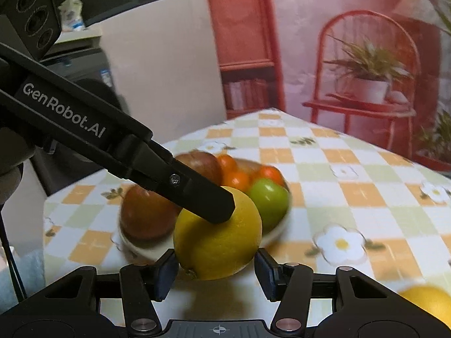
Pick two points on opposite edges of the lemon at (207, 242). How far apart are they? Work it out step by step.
Actual size ≈ 5.1 cm
Edge pixels: (177, 259), (259, 213)
Apparent size = √((259 - 177)² + (259 - 213)²) = 94 px
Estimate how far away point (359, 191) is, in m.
0.284
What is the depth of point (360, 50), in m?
0.605
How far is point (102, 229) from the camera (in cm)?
29.3
